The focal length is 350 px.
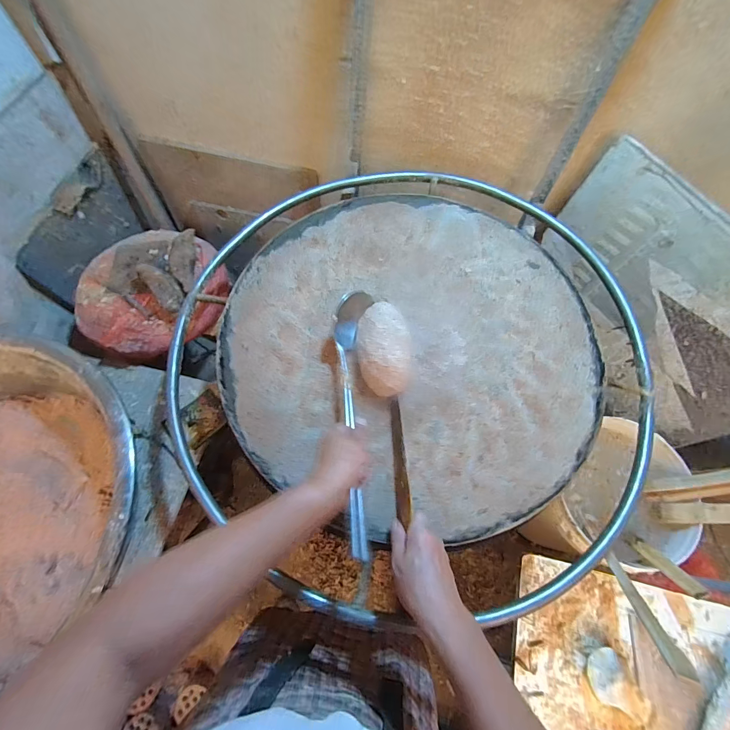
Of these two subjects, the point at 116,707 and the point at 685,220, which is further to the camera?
the point at 685,220

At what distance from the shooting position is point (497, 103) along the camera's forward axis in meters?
0.713

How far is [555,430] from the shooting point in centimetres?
52.8

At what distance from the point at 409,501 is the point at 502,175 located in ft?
2.607

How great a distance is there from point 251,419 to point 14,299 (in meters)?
0.579

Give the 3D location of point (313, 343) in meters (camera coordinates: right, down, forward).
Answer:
(-0.086, -0.036, 0.574)

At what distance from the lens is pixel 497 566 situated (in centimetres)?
99.2

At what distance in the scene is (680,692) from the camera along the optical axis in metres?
0.546

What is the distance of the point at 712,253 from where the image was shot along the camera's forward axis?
2.121ft

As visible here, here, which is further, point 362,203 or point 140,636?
point 362,203

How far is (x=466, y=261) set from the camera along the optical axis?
2.131ft

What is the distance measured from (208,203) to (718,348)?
4.413 ft

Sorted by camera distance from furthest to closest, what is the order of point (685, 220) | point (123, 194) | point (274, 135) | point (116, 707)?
point (123, 194)
point (274, 135)
point (685, 220)
point (116, 707)

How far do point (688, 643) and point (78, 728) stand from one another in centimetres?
85.4

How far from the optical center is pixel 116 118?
2.893ft

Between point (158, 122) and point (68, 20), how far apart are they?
0.215 meters

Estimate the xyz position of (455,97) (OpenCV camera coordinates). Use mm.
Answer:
(188, -556, 718)

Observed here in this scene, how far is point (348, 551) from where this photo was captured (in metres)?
1.218

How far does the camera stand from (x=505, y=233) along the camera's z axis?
0.685m

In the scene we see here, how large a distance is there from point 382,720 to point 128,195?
1.292 meters

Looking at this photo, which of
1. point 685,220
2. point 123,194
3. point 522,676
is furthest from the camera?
point 123,194

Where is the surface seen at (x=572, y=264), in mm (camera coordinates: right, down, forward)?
(526, -254, 874)

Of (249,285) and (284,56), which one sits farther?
(284,56)
